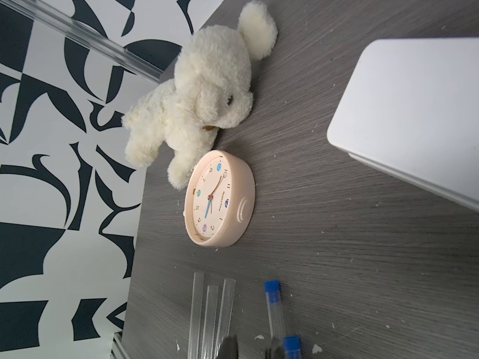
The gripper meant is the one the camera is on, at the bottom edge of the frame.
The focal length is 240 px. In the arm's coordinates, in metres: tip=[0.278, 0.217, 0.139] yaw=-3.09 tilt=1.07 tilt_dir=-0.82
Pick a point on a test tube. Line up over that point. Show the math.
Test tube: at (276, 321)
Where the gripper would land: (397, 320)
Gap right in the picture ≈ -0.115 m
Gap up in the picture ≈ -0.010 m
Picture right, in the arm's axes = (cos(yaw), sin(yaw)) = (cos(-3.09), sin(-3.09)) = (-0.999, -0.052)
Picture up, in the arm's axes = (-sin(yaw), cos(yaw)) = (0.052, -0.999)
Move = gap right × picture right + gap up × picture up = -0.115 × (-0.999, -0.052) + (-0.010) × (0.052, -0.999) = (0.114, 0.016) m
Target = tip + move = (0.278, 0.217) + (0.114, 0.016) = (0.392, 0.233) m
Length of the move = √(0.114² + 0.016²) = 0.115 m
Lined up before moving (within 0.02 m)? 0.115 ≥ 0.02, so no
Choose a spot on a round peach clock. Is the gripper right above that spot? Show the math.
Round peach clock: at (219, 198)
Where the gripper would land: (397, 320)
Gap right in the picture ≈ -0.178 m
Gap up in the picture ≈ 0.121 m
Picture right, in the arm's axes = (cos(yaw), sin(yaw)) = (cos(-3.09), sin(-3.09)) = (-0.999, -0.052)
Picture up, in the arm's axes = (-sin(yaw), cos(yaw)) = (0.052, -0.999)
Move = gap right × picture right + gap up × picture up = -0.178 × (-0.999, -0.052) + 0.121 × (0.052, -0.999) = (0.184, -0.112) m
Target = tip + move = (0.278, 0.217) + (0.184, -0.112) = (0.462, 0.105) m
Length of the move = √(0.184² + (-0.112)²) = 0.215 m
Lined up (within 0.02 m)? 0.215 ≥ 0.02, so no
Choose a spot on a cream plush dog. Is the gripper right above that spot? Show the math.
Cream plush dog: at (202, 102)
Where the gripper would land: (397, 320)
Gap right in the picture ≈ -0.145 m
Gap up in the picture ≈ 0.215 m
Picture right, in the arm's axes = (cos(yaw), sin(yaw)) = (cos(-3.09), sin(-3.09)) = (-0.999, -0.052)
Picture up, in the arm's axes = (-sin(yaw), cos(yaw)) = (0.052, -0.999)
Move = gap right × picture right + gap up × picture up = -0.145 × (-0.999, -0.052) + 0.215 × (0.052, -0.999) = (0.156, -0.207) m
Target = tip + move = (0.278, 0.217) + (0.156, -0.207) = (0.434, 0.010) m
Length of the move = √(0.156² + (-0.207)²) = 0.259 m
Lined up (within 0.02 m)? 0.259 ≥ 0.02, so no
